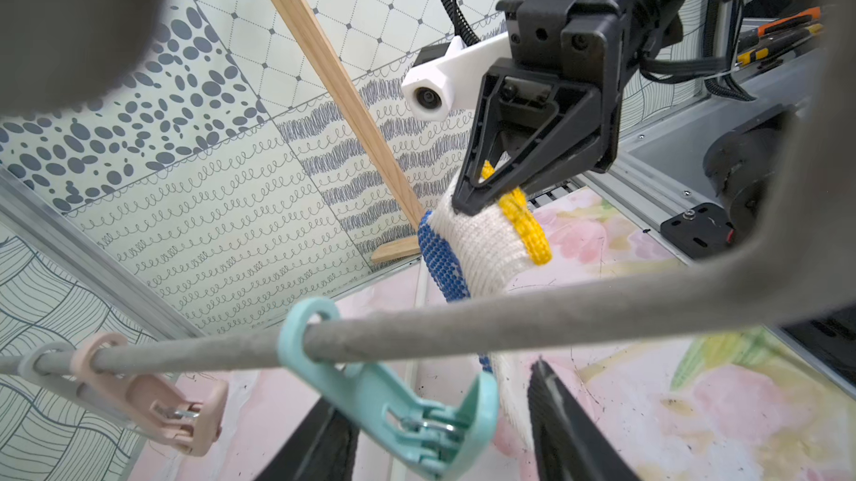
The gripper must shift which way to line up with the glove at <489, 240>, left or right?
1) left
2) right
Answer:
2
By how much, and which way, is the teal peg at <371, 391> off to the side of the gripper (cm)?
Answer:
1.8 cm left
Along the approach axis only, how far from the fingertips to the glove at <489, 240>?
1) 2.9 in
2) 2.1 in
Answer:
2
